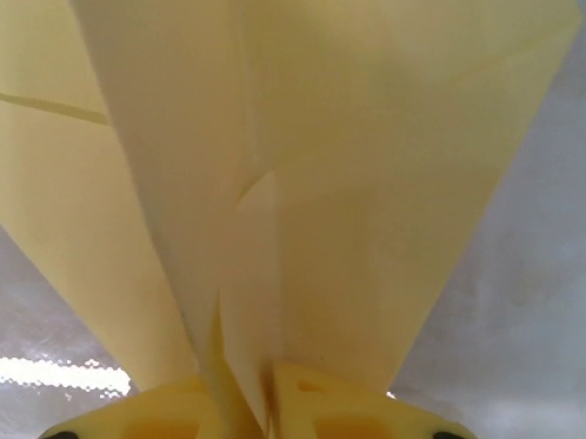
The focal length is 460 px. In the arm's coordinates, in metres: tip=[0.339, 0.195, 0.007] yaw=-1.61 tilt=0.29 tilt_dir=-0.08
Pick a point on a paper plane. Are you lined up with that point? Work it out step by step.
Paper plane: pixel (291, 133)
Spot straight below the gripper: (258, 383)
Gap right in the picture ≈ 0.006 m
Gap up in the picture ≈ 0.050 m
Picture right, in the arm's axes = (cos(yaw), sin(yaw)) = (cos(-1.61), sin(-1.61)) = (-0.039, -0.999)
Picture up, in the arm's axes = (-sin(yaw), cos(yaw)) = (0.999, -0.039)
Move = gap right × picture right + gap up × picture up = 0.006 × (-0.039, -0.999) + 0.050 × (0.999, -0.039) = (0.050, -0.008) m
New position = tip + move = (0.339, 0.195) + (0.050, -0.008) = (0.389, 0.187) m
Distance to move = √(0.050² + (-0.008)²) = 0.051 m
Lined up (within 0.02 m)? 0.051 ≥ 0.02, so no
